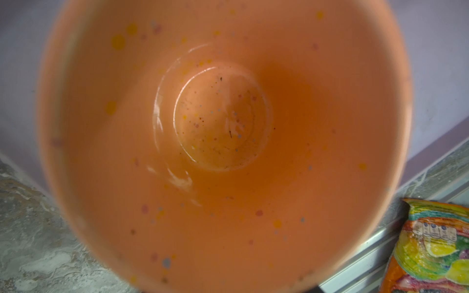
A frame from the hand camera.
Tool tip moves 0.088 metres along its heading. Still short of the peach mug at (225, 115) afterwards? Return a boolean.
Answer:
False
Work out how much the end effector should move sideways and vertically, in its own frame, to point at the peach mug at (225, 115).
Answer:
Left 0.005 metres, then up 0.051 metres
